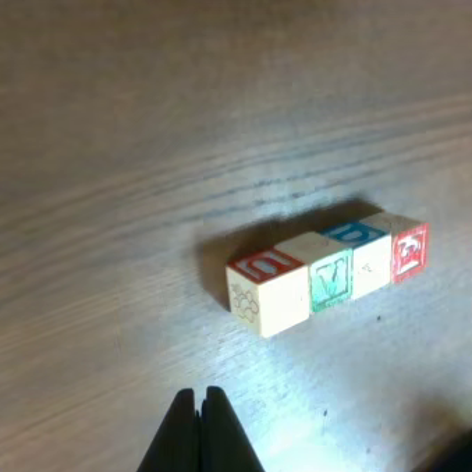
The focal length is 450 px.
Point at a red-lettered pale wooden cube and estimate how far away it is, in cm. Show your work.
Pixel: (266, 276)
Edges: (230, 306), (308, 280)
Span in pixels = √((308 − 230)² + (306 − 280)²) = 82 px
Physical span ≈ 4.3 cm
Depth = focal length × physical span / span in pixels = 450 × 4.3 / 82 = 23.6 cm
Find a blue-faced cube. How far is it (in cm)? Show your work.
Pixel: (365, 238)
Edges: (351, 223), (380, 286)
Span in pixels = √((380 − 351)² + (286 − 223)²) = 69 px
Physical span ≈ 3.9 cm
Depth = focal length × physical span / span in pixels = 450 × 3.9 / 69 = 25.4 cm
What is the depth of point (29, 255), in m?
0.183
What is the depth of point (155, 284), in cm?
21.7
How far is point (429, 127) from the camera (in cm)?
28.1
